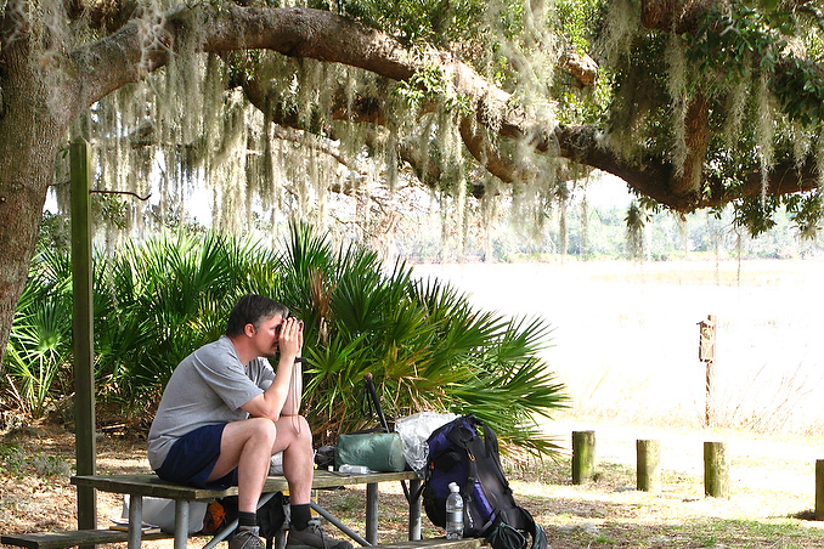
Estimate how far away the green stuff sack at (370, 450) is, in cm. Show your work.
Edges: (334, 452), (403, 452)
Physical size ≈ 33.5 cm
Apparent size = 403 − 334 = 69 px
Focal length ≈ 2150 px
Depth = focal length × physical size ÷ apparent size = 2150 × 33.5 ÷ 69 = 1043.8 cm
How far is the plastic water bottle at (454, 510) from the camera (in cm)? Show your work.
Edges: (454, 482), (454, 539)
Physical size ≈ 27.1 cm
Apparent size = 539 − 482 = 57 px
Depth = focal length × physical size ÷ apparent size = 2150 × 27.1 ÷ 57 = 1022.2 cm
